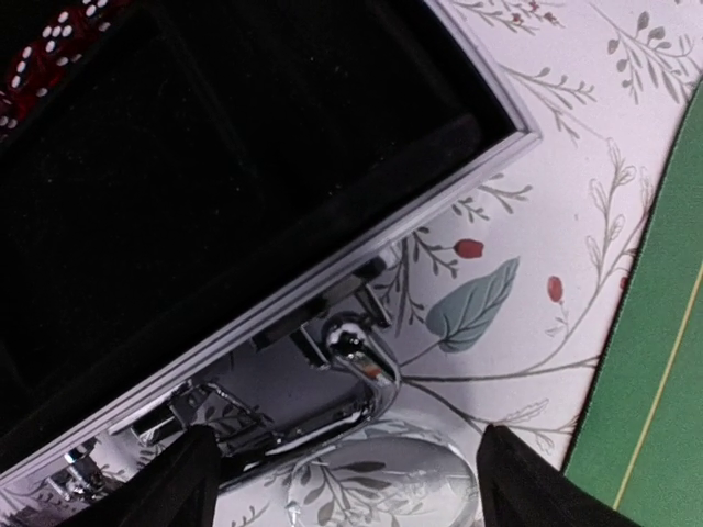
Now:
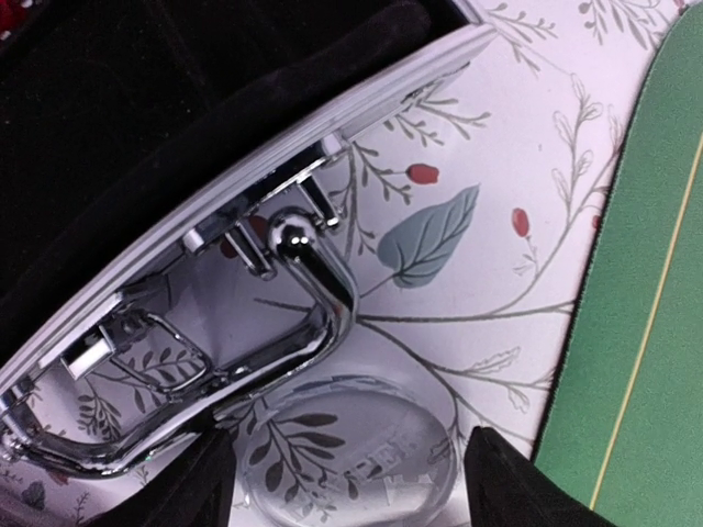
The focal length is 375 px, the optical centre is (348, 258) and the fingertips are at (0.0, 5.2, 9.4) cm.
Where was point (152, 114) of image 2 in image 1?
[201, 190]
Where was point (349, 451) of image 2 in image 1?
[394, 491]
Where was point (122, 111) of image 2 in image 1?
[170, 189]
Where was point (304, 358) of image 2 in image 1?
[349, 426]
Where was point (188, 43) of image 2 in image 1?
[238, 131]
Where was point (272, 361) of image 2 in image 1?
[321, 427]
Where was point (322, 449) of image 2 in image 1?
[370, 491]
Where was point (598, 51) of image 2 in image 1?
[633, 110]
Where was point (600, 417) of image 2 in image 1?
[617, 455]
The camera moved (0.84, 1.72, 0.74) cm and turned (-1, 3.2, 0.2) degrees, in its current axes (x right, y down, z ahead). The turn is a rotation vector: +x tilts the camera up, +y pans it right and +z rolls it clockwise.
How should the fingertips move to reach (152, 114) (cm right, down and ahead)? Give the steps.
In image 1: (201, 190)
Lens distortion: too large to triangulate
Depth: about 7.9 cm
Right of the camera: about -4.8 cm
Down from the camera: about -3.5 cm
Offset = (right, down, depth) - fingertips = (-4.8, -3.5, 7.9) - (0.0, 5.2, 9.4) = (-4.8, -8.7, -1.5) cm
Between the fingers? no
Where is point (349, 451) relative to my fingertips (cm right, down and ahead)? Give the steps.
In image 1: (394, 491)
Lens distortion: too large to triangulate
Depth: about 9.7 cm
Right of the camera: about 0.0 cm
Down from the camera: about 5.5 cm
Offset = (right, down, depth) - fingertips = (0.0, 5.5, 9.7) - (0.0, 5.2, 9.4) = (0.0, 0.3, 0.3) cm
Between the fingers? yes
